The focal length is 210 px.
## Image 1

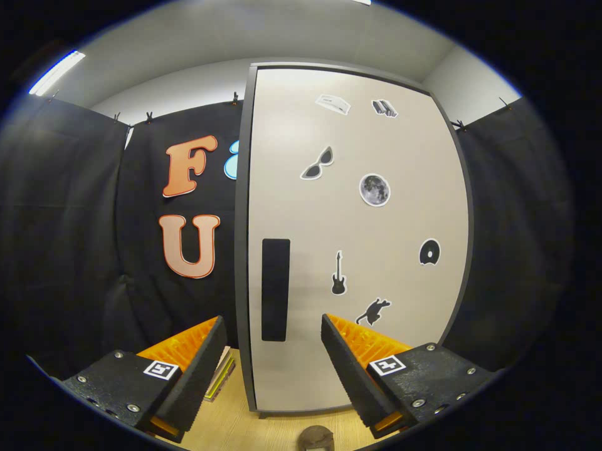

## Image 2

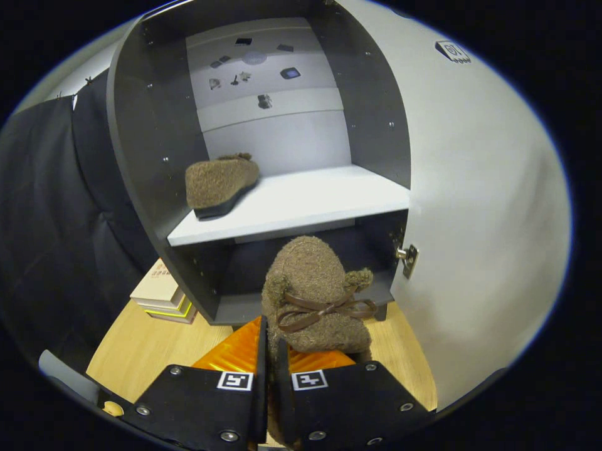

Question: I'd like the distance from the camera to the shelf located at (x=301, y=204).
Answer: 25.2 centimetres

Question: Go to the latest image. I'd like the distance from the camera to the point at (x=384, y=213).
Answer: 34.1 centimetres

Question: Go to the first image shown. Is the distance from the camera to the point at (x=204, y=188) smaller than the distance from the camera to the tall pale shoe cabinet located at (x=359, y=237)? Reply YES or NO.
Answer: NO

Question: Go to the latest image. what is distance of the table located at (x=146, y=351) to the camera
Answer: 29.4 centimetres

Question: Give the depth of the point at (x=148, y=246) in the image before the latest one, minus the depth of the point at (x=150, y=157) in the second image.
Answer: 55.1 centimetres

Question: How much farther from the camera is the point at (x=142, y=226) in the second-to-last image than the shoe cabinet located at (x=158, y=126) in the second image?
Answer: 53.2 centimetres

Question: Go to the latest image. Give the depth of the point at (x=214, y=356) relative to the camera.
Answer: 7.8 centimetres

